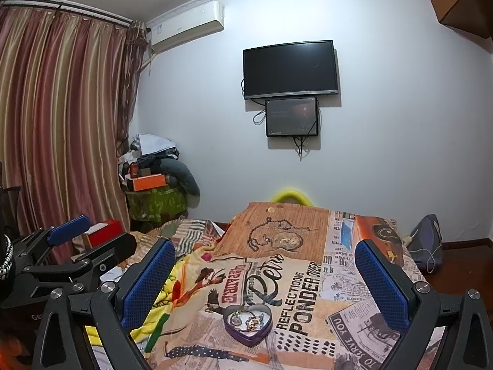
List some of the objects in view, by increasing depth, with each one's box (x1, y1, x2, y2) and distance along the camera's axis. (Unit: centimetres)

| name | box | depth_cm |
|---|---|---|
| purple heart-shaped box | [223, 304, 273, 347] | 32.5 |
| yellow cloth | [86, 258, 187, 346] | 53.7 |
| dark blue bag | [407, 214, 443, 274] | 117.0 |
| black wall-mounted television | [243, 41, 339, 99] | 141.3 |
| white air conditioner | [151, 1, 224, 53] | 149.4 |
| small black monitor | [266, 97, 319, 137] | 150.5 |
| orange box | [131, 174, 166, 191] | 155.3 |
| pile of clothes | [118, 134, 200, 196] | 166.4 |
| striped curtain | [116, 21, 148, 156] | 172.7 |

